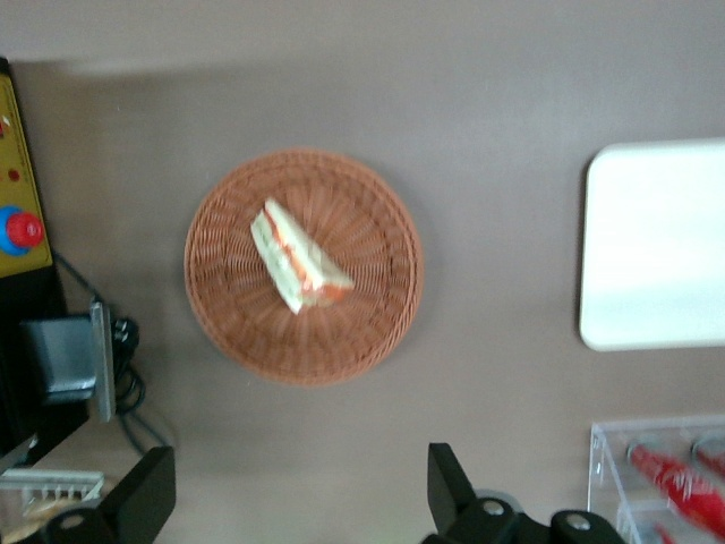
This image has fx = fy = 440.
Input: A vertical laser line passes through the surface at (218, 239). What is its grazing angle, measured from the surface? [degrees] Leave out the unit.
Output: 39
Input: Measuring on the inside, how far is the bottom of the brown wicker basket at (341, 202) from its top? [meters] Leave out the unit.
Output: 0.042
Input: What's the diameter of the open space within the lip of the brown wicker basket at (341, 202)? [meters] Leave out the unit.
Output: 0.277
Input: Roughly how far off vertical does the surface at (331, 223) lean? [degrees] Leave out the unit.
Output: 88
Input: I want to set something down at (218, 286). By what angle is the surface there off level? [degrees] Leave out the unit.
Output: 50
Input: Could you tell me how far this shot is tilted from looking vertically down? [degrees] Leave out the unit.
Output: 10
